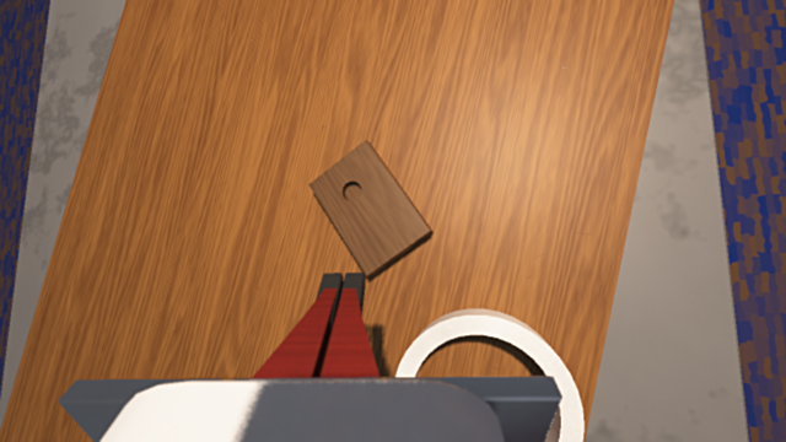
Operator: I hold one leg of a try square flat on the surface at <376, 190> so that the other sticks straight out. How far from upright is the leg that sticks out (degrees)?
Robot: 0°
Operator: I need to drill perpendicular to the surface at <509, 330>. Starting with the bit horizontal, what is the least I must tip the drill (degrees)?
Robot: 89°
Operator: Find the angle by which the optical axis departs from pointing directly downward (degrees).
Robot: 15°
